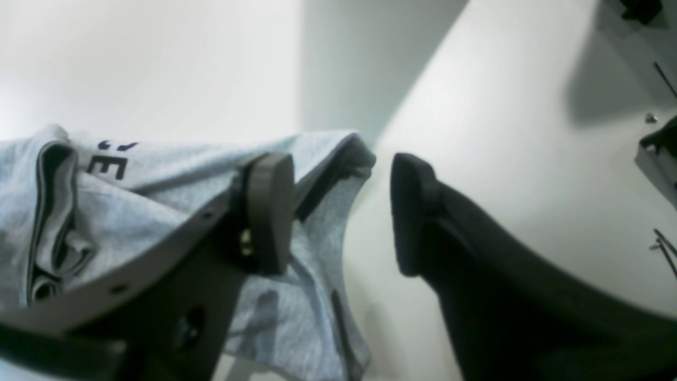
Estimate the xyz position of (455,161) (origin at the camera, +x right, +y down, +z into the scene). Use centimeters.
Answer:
(9.2, -2.4, 22.9)

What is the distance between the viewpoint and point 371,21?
0.831ft

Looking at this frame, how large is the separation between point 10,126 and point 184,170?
0.214 m

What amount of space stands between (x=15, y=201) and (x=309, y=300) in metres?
0.232

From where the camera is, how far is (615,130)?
22.3 cm

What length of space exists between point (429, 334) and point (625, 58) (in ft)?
0.888

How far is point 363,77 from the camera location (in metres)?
0.246

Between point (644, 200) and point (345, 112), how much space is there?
23.6 centimetres

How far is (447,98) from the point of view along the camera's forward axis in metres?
0.237

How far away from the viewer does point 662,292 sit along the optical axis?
0.203 meters

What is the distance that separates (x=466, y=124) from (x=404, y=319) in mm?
160

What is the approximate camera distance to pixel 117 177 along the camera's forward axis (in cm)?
21.7

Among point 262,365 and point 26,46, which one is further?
point 26,46

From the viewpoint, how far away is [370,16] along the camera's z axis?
25.4 cm

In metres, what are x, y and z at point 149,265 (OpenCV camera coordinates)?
(-0.040, 0.016, 0.062)

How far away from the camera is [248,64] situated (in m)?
0.259

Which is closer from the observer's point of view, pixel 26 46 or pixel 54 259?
pixel 54 259

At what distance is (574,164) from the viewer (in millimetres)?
221

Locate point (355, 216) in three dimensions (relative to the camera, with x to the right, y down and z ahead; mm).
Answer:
(13, 20, 231)

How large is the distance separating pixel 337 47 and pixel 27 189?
0.262m
